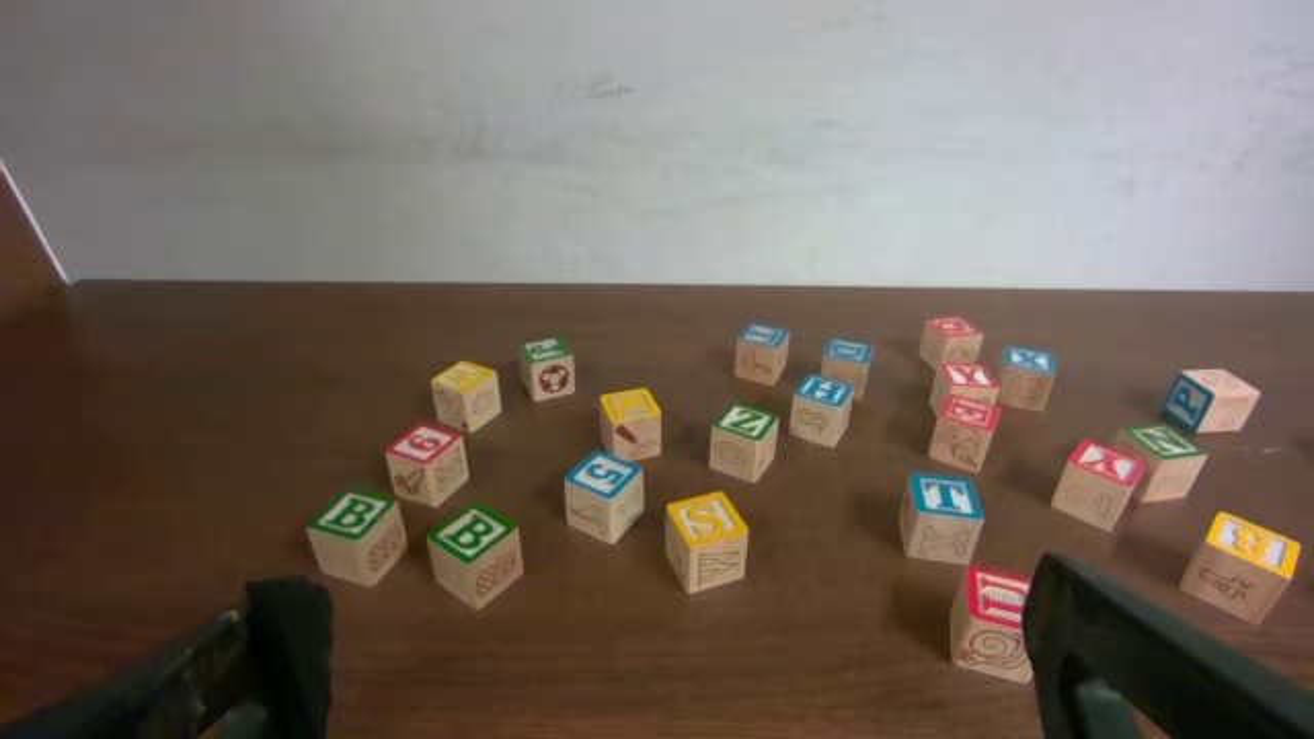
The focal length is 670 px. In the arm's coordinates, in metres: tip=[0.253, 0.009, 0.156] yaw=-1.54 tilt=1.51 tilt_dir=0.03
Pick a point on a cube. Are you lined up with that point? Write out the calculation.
Cube: pixel (358, 532)
Going straight down, the gripper lands: below the picture
Offset right in the picture ≈ -0.132 m
Offset up in the picture ≈ 0.155 m
Picture right, in the arm's axes = (cos(yaw), sin(yaw)) = (cos(-1.54), sin(-1.54)) = (0.031, -1.000)
Picture up, in the arm's axes = (-sin(yaw), cos(yaw)) = (1.000, 0.031)
Move = offset right × picture right + offset up × picture up = -0.132 × (0.031, -1.000) + 0.155 × (1.000, 0.031) = (0.151, 0.137) m
Goal = tip + move = (0.253, 0.009) + (0.151, 0.137) = (0.404, 0.146) m
Distance to move = √(0.151² + 0.137²) = 0.204 m
Lined up (within 0.02 m)? 0.204 ≥ 0.02, so no
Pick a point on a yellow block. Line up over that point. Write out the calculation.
Yellow block: pixel (709, 522)
Going straight down, the gripper lands: below the picture
Offset right in the picture ≈ 0.025 m
Offset up in the picture ≈ 0.165 m
Picture right, in the arm's axes = (cos(yaw), sin(yaw)) = (cos(-1.54), sin(-1.54)) = (0.031, -1.000)
Picture up, in the arm's axes = (-sin(yaw), cos(yaw)) = (1.000, 0.031)
Move = offset right × picture right + offset up × picture up = 0.025 × (0.031, -1.000) + 0.165 × (1.000, 0.031) = (0.166, -0.020) m
Goal = tip + move = (0.253, 0.009) + (0.166, -0.020) = (0.419, -0.011) m
Distance to move = √(0.166² + (-0.020)²) = 0.167 m
Lined up before the move (within 0.02 m)? 0.167 ≥ 0.02, so no
